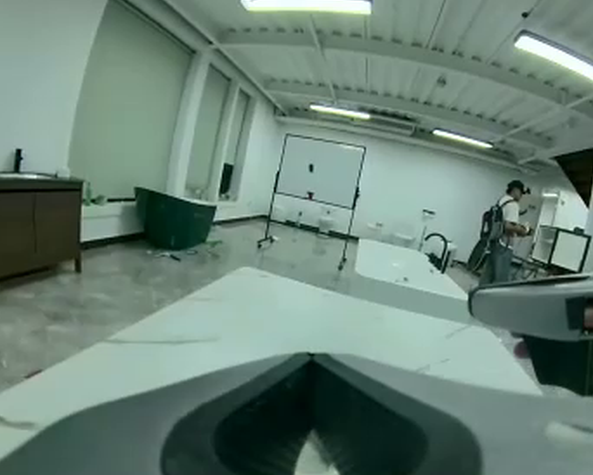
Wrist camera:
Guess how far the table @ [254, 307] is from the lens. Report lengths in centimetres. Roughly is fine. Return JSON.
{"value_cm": 54}
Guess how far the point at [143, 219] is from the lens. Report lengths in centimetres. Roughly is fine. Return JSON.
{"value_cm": 274}
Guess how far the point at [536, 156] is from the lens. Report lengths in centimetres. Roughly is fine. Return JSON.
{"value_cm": 371}
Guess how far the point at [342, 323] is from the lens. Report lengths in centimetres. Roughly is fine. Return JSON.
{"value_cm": 53}
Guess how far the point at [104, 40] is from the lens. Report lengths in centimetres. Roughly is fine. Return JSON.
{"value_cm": 185}
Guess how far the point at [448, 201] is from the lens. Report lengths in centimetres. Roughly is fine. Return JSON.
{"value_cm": 442}
